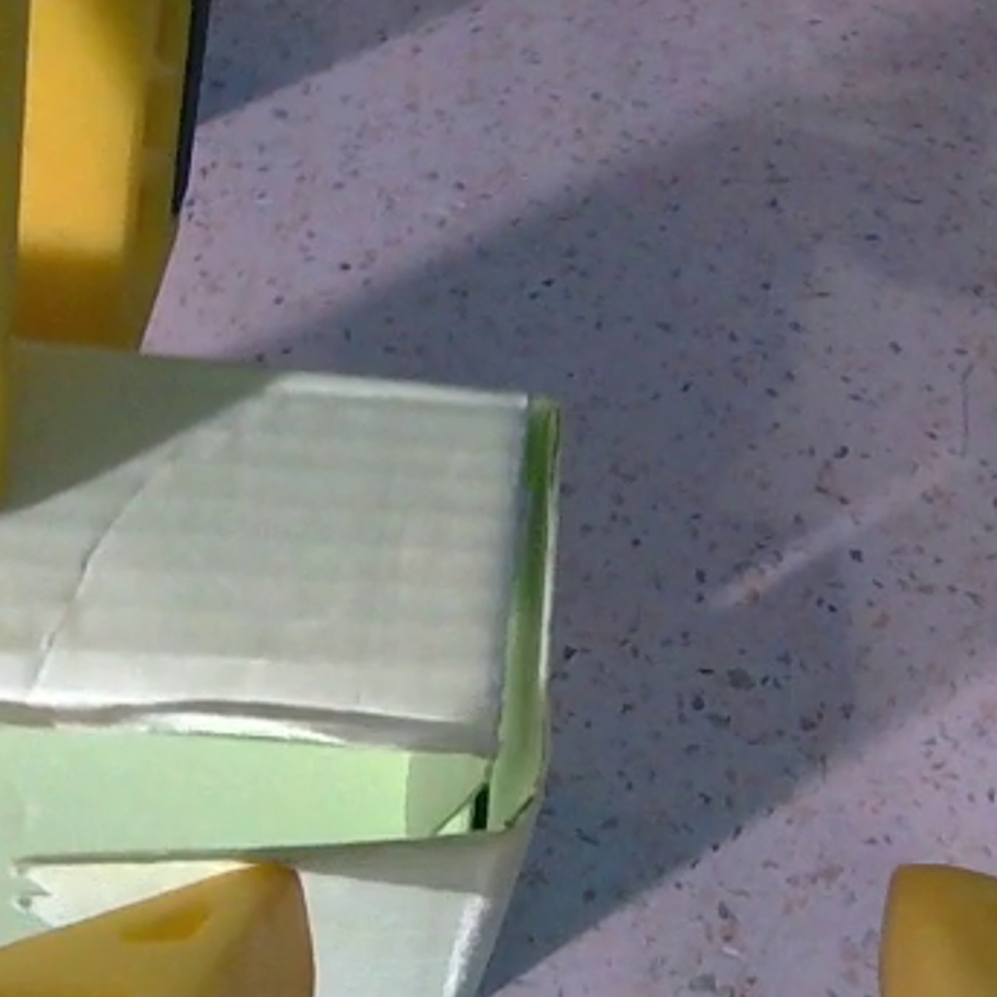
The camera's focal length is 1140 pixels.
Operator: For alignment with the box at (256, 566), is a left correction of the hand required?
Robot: Yes.
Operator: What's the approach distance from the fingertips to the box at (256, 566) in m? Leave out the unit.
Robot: 0.019
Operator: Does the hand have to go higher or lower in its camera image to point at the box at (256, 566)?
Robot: up
